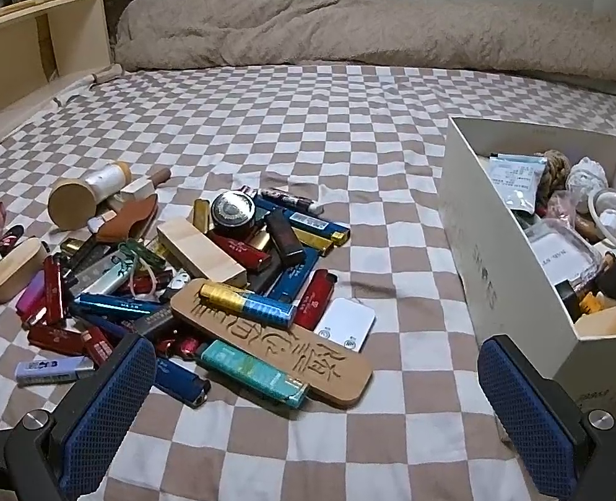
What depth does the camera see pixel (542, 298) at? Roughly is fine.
Maybe 18 cm.
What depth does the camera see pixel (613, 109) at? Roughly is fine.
Maybe 74 cm.
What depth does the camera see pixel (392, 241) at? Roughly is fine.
Maybe 39 cm.
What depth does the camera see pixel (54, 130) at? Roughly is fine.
Maybe 67 cm.
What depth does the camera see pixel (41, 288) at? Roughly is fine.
Maybe 32 cm.
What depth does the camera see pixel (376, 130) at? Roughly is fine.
Maybe 61 cm.
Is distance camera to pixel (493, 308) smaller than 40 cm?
yes
